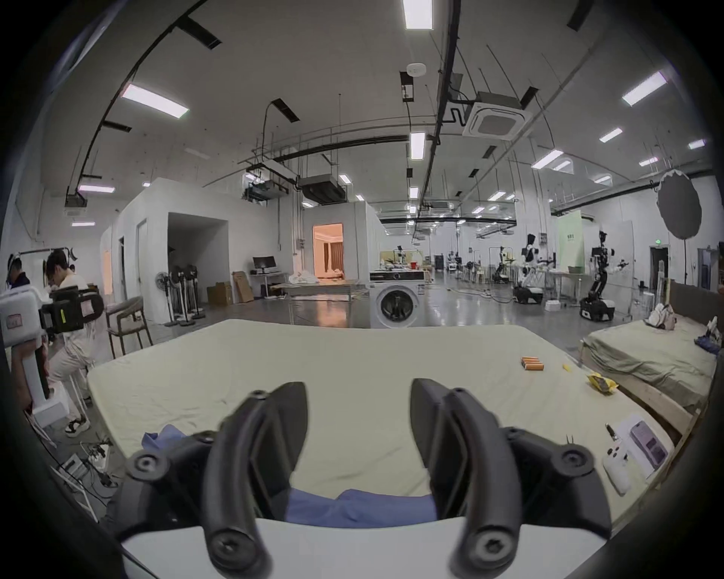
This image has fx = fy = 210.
Along the camera's viewing axis, the surface at (391, 236) is 355.5in out.
For the surface at (519, 394) versus the surface at (537, 219), closer to the camera is the surface at (519, 394).
The estimated depth of the surface at (200, 319) from the camera is 140.7in.
